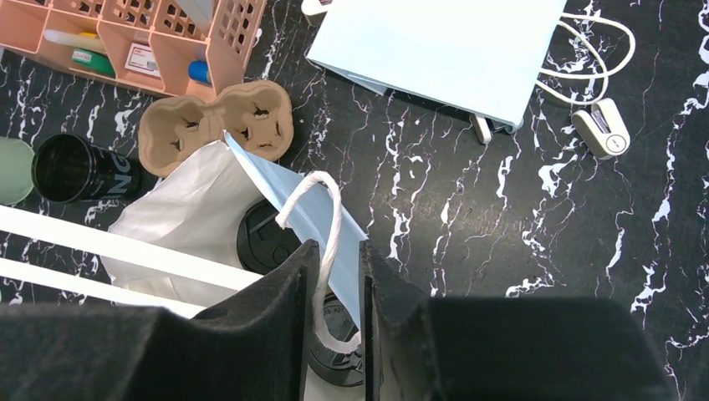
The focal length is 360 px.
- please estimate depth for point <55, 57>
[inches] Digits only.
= 19.5
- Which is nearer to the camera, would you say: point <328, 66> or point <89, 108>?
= point <328, 66>
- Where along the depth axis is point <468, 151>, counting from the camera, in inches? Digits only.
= 17.9
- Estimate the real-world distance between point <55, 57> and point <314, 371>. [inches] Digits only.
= 21.4
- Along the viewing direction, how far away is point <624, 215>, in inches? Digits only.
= 16.4
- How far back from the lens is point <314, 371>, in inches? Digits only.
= 13.6
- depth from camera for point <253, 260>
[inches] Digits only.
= 13.5
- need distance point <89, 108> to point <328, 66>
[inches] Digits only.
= 15.6
